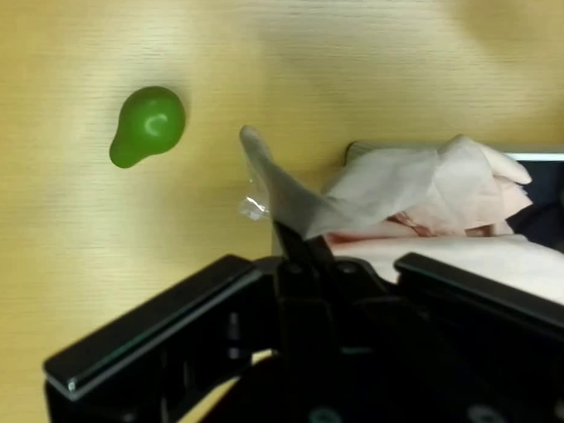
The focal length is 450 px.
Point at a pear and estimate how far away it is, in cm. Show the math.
Pixel: (150, 123)
Edges: (140, 162), (161, 86)
Size in pixels = √((161 − 140)² + (162 − 86)²) = 79 px
True size ≈ 7.8 cm
Depth = focal length × true size ÷ size in pixels = 450 × 7.8 ÷ 79 = 44.4 cm
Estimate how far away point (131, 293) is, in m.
0.533
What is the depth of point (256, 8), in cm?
46.0
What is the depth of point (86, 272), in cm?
52.1
